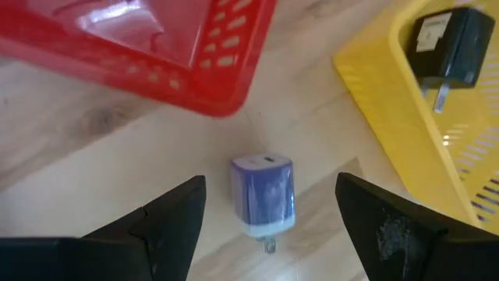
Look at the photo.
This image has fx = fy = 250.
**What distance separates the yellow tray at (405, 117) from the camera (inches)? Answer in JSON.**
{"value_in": 4.9}

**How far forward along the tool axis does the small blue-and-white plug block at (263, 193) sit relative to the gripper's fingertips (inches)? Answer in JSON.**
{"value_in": 0.5}

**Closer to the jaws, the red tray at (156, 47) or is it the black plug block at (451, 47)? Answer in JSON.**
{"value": "red tray"}

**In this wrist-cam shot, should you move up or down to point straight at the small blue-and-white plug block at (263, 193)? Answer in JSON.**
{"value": "down"}

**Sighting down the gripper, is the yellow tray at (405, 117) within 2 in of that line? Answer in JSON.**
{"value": false}

